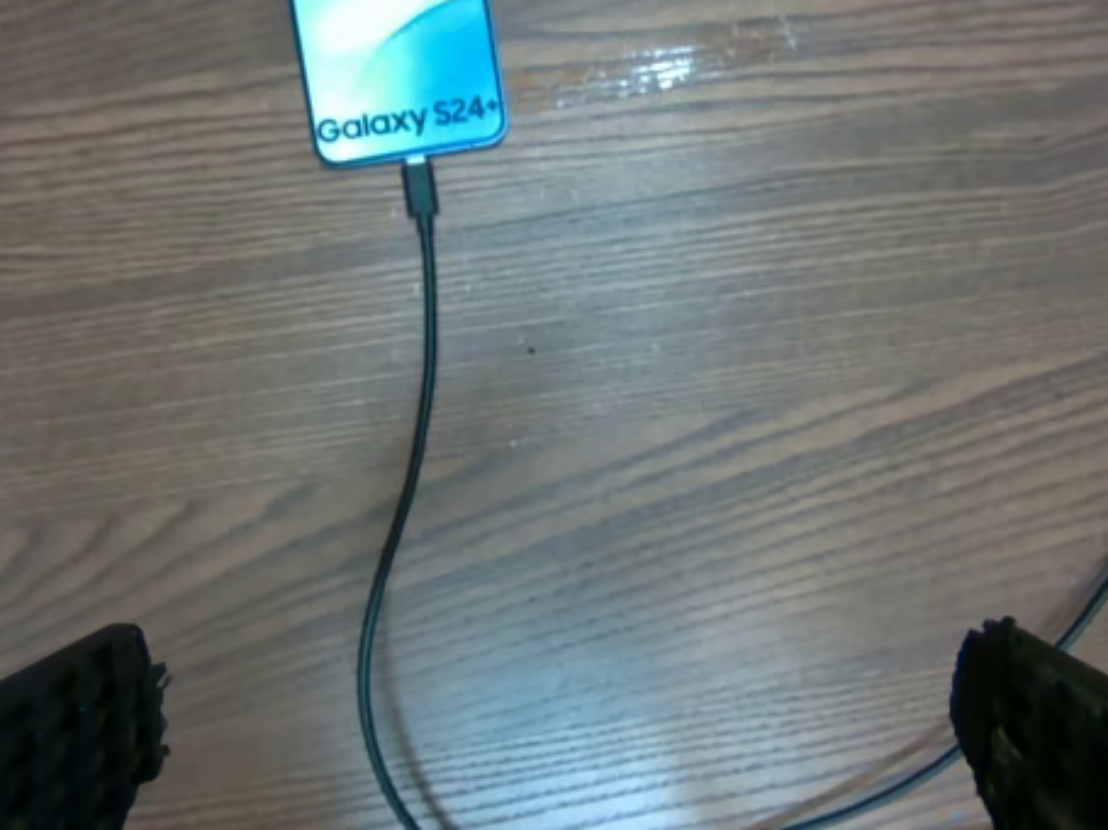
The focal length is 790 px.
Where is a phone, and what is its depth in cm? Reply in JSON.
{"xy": [390, 15], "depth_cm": 29.8}
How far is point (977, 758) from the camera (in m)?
0.087
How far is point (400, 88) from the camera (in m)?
0.300
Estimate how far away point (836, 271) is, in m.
0.319
